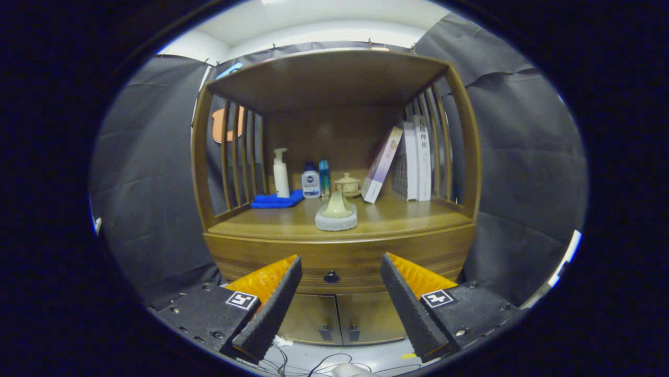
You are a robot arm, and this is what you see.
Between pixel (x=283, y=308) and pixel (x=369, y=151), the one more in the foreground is pixel (x=283, y=308).
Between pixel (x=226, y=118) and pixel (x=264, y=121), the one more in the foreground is pixel (x=226, y=118).
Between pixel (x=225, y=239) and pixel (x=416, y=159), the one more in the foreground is pixel (x=225, y=239).
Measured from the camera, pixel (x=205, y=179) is 278 mm away.
